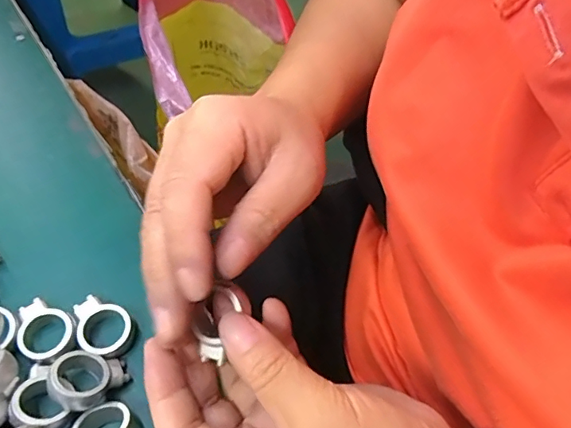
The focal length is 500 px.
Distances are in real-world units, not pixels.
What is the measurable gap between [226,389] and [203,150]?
0.352ft

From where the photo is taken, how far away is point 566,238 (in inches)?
6.92

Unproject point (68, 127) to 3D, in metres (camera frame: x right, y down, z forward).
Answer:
(-0.143, -0.057, 0.328)

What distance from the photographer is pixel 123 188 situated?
12.08 inches

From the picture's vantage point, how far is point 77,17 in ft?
4.60

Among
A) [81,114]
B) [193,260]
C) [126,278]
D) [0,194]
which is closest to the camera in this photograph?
[193,260]

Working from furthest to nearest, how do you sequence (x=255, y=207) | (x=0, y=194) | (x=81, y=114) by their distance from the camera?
(x=81, y=114)
(x=0, y=194)
(x=255, y=207)

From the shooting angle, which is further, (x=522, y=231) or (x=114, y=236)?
(x=114, y=236)

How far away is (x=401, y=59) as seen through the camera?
23.7 centimetres

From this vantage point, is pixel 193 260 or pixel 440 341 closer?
pixel 193 260

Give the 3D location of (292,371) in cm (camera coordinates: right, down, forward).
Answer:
(0.2, 5.7, 18.1)

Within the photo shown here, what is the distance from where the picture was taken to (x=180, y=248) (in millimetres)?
180

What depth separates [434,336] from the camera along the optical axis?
0.787 ft

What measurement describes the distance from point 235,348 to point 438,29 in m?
0.16

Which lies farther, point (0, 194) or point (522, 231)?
point (0, 194)

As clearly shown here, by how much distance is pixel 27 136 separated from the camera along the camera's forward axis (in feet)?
1.07

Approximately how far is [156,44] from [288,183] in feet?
1.37

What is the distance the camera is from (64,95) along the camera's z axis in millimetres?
342

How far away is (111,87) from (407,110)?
118.8 cm

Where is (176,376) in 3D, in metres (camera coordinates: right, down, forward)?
(-0.044, 0.065, 0.200)

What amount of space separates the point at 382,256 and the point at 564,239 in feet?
0.54

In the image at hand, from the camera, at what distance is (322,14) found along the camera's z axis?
31.5 cm

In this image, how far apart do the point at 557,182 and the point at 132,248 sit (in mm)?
213
